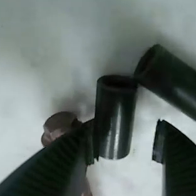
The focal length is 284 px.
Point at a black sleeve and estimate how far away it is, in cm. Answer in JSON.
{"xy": [116, 123], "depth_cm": 13.1}
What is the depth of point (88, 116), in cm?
14.5
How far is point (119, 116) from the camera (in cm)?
13.0
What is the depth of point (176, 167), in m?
0.096
